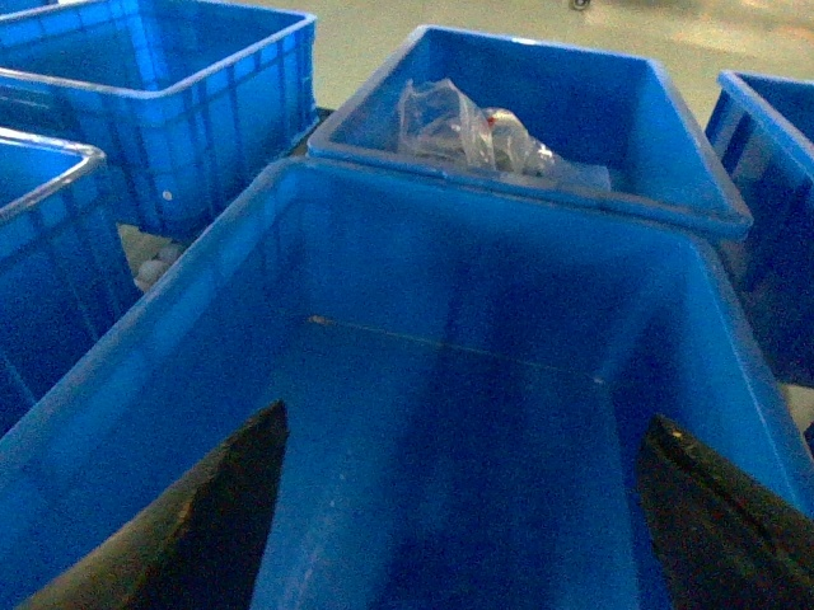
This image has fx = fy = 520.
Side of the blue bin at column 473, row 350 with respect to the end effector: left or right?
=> Right
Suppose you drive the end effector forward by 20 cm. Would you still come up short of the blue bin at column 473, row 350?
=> Yes
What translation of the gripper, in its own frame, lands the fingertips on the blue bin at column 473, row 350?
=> Right: 4.4 cm / down: 19.6 cm / forward: 31.5 cm
